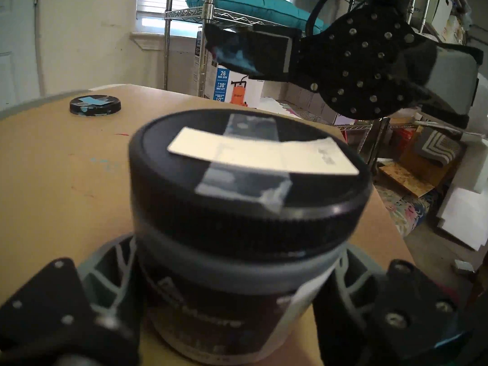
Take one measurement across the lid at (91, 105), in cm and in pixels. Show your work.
Physical span ≈ 7.0 cm
Edge pixels: (69, 105), (120, 105)
Span in the image = 120 − 69 = 51 px
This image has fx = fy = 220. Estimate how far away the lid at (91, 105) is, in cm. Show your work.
Distance from the camera = focal length × physical span ÷ span in the image = 220 × 7.0 ÷ 51 = 30.2 cm
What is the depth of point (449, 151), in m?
1.32
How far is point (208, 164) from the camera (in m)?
0.05
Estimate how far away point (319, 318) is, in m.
0.07
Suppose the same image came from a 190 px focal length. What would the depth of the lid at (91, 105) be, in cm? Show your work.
Distance from the camera = focal length × physical span ÷ span in the image = 190 × 7.0 ÷ 51 = 26.1 cm
